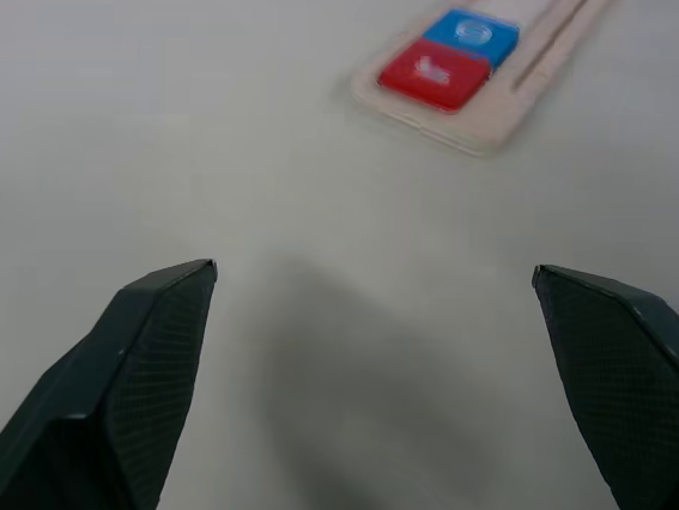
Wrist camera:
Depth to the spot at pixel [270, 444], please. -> 0.11 m, roughly.
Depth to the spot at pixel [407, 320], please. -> 0.12 m, roughly.
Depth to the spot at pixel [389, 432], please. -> 0.11 m, roughly.
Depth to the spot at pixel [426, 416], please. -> 0.11 m, roughly.
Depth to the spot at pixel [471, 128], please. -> 0.17 m, roughly.
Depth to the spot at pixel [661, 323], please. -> 0.07 m, roughly.
